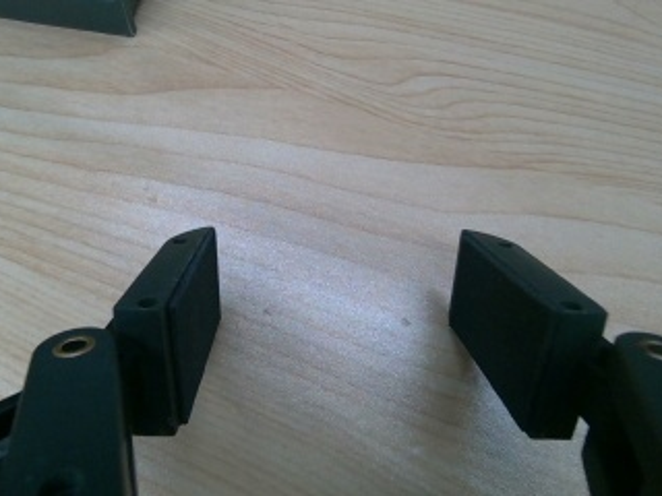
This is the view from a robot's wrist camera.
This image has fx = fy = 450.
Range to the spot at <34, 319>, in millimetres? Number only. 104
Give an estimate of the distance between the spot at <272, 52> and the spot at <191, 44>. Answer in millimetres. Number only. 29
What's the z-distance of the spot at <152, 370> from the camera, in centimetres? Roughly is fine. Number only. 7
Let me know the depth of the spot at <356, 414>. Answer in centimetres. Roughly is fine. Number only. 10
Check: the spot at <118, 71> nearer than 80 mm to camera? No.
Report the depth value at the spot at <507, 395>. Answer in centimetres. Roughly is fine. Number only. 8
